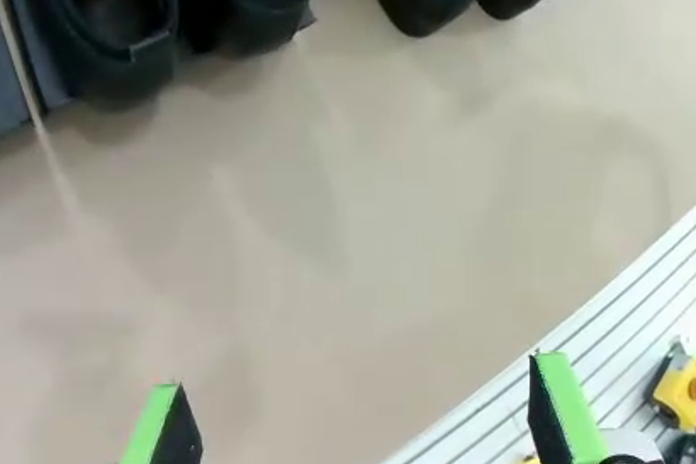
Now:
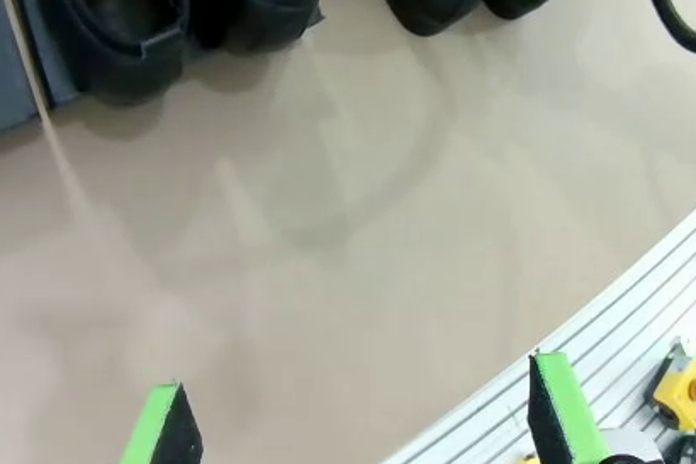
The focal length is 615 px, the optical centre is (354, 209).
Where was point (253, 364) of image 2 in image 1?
[249, 368]
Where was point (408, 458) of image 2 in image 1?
[407, 460]
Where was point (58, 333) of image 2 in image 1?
[53, 339]
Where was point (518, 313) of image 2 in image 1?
[515, 314]
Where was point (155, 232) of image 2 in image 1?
[149, 236]
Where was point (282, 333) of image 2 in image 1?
[278, 337]
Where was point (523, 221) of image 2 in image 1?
[519, 222]
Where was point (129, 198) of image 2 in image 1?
[123, 202]
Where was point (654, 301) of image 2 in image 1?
[653, 300]
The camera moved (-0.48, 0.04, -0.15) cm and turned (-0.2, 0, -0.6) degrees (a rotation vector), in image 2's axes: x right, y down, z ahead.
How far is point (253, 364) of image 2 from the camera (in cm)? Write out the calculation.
In image 1: (249, 368)
Lens distortion: small
Without the rotation = (249, 368) rotated by (0.2, 0, 0.6) degrees = (247, 365)
Shift in x = 247 − 253 = -6 px, too small to triangulate
Depth by eye ≈ 45.3 cm
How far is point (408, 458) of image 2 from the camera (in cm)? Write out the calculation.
In image 1: (407, 460)
Lens distortion: too large to triangulate
Depth by eye ≈ 62.6 cm
